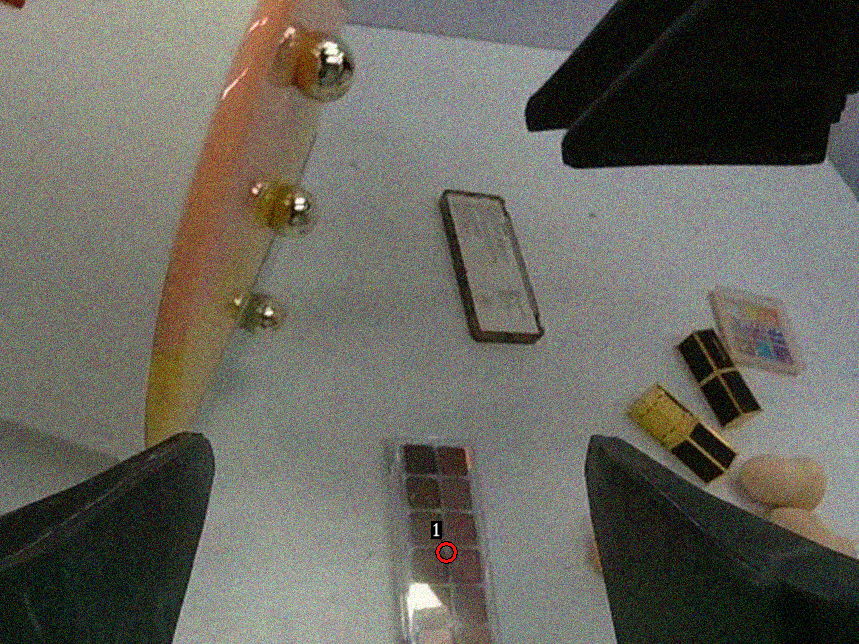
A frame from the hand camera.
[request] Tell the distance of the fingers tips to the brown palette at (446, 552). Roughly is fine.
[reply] 261 millimeters
